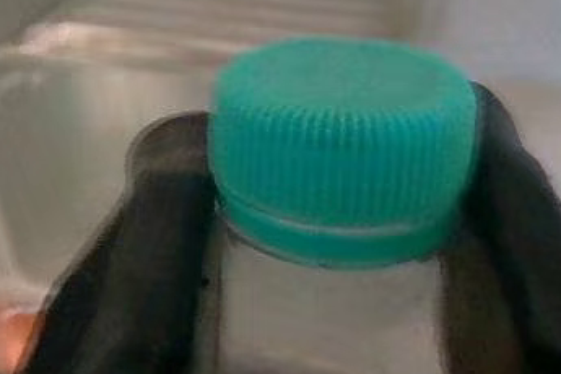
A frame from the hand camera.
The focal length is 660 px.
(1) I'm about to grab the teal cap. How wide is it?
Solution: 2.9 cm
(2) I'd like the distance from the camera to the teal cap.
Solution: 6.5 cm
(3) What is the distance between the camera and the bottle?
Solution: 6.7 cm
